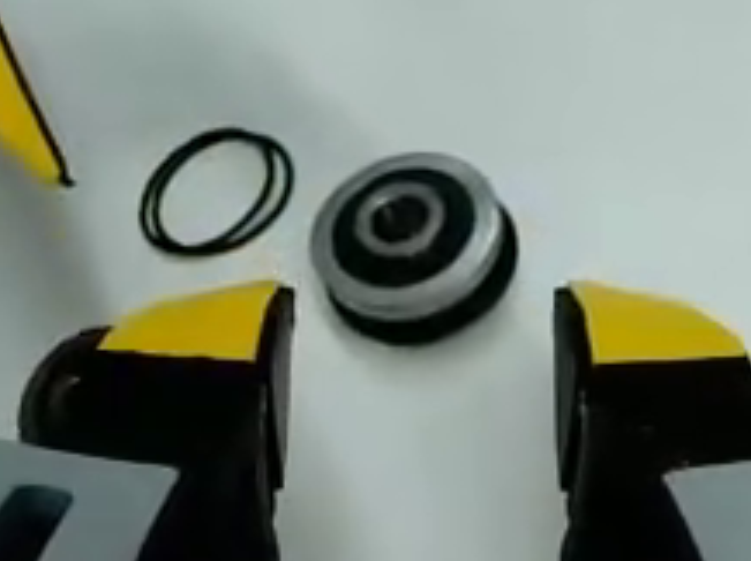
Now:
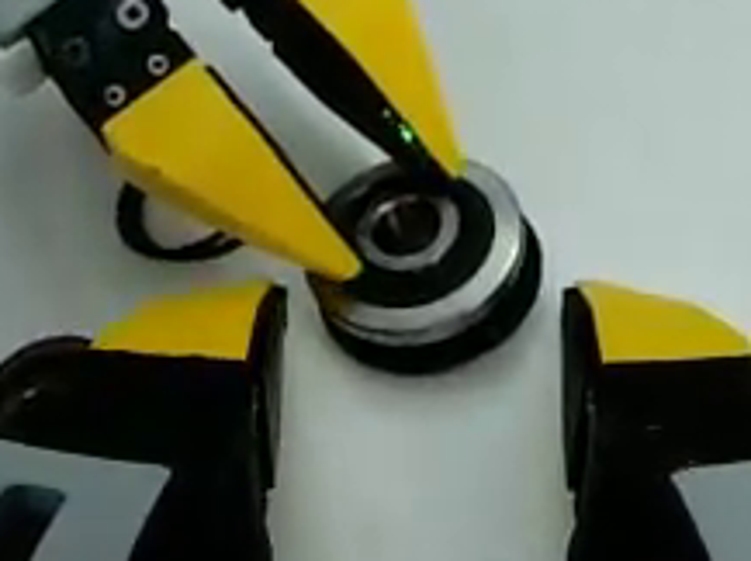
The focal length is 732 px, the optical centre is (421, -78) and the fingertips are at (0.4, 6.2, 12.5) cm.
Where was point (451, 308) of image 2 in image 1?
[440, 286]
